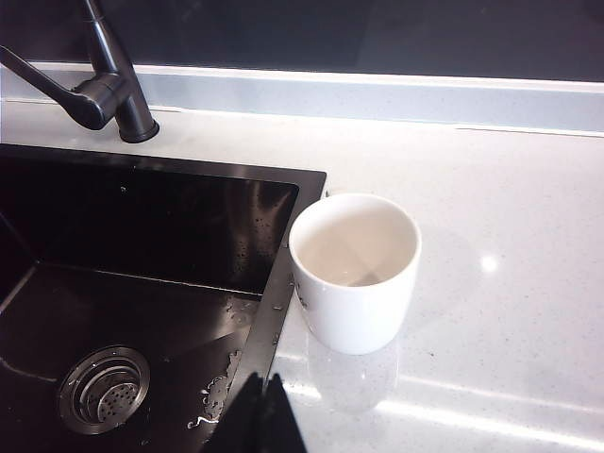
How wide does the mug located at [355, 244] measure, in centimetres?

Around 7.8 centimetres

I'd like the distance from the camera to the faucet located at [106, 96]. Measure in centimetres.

Around 46.0 centimetres

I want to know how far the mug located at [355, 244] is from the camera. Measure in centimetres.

Around 33.6 centimetres

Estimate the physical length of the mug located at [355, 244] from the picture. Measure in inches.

Around 4.5 inches

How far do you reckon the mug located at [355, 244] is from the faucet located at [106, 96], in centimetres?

Around 31.9 centimetres

